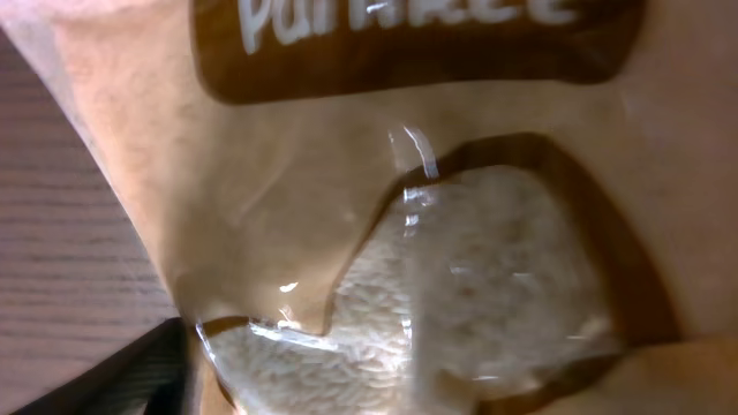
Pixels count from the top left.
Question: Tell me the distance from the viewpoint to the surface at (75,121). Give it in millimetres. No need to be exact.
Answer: About 81 millimeters

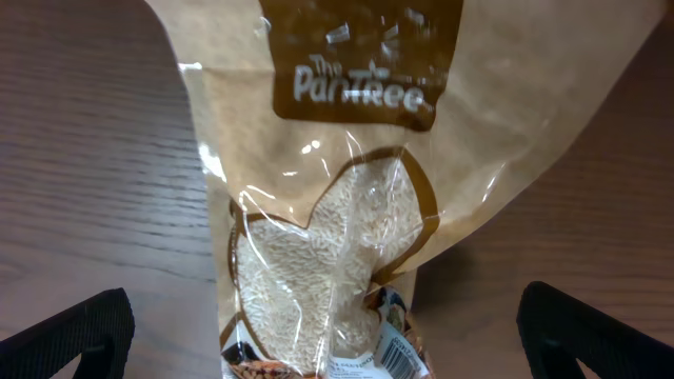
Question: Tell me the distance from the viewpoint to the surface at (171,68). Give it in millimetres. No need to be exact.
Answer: About 151 millimeters

